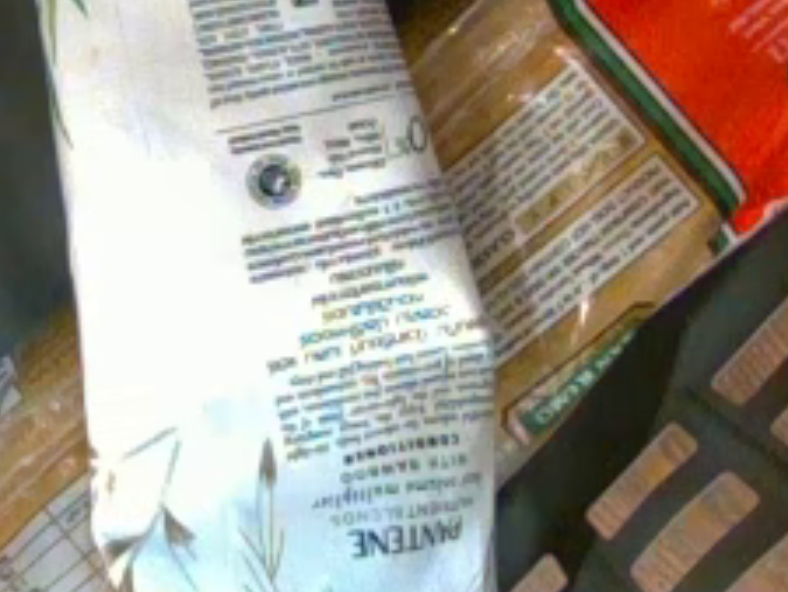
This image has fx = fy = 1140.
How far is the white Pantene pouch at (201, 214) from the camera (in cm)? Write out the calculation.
True size ≈ 6.1 cm
Endpoints: (67, 230), (439, 186)
Size in the image = √((439 - 67)² + (230 - 186)²) = 375 px
Distance from the camera = focal length × true size / size in the image = 1140 × 6.1 / 375 = 18.5 cm
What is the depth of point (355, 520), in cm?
17.7
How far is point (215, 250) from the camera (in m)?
0.178
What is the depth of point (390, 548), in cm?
17.8
